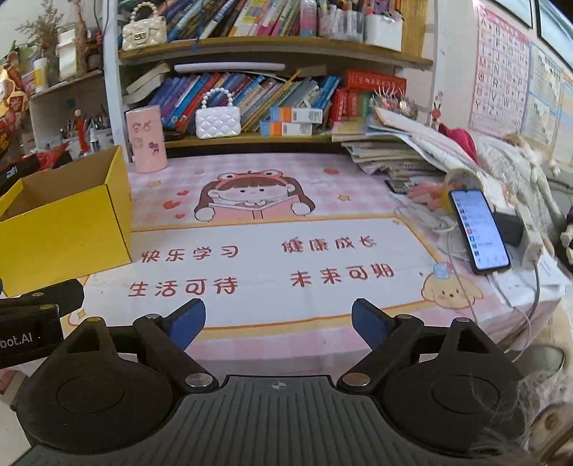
depth at the point at (233, 224) ... 15.8 inches
the point at (66, 321) depth ... 9.1 inches
far object the point at (478, 93) vs the point at (166, 115) ... the point at (478, 93)
camera proximity the point at (160, 30) vs the point at (430, 256) ... the point at (430, 256)
